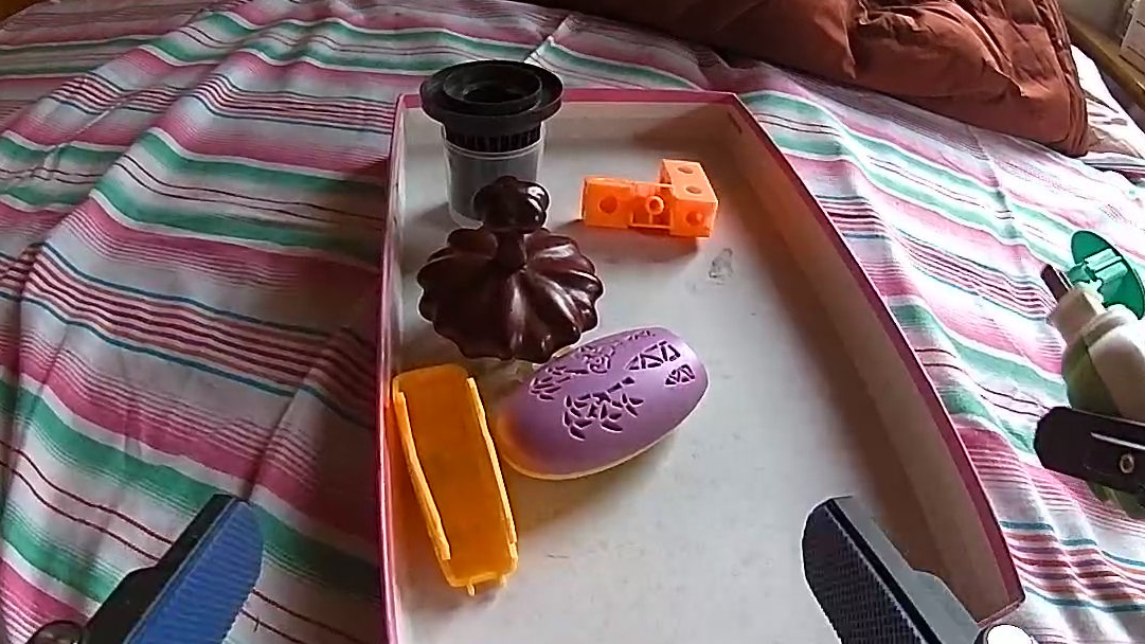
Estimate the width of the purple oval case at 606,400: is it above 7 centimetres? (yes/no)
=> no
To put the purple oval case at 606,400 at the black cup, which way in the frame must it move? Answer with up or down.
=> up
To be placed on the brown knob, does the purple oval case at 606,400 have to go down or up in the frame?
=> up
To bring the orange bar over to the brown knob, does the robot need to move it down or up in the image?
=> up
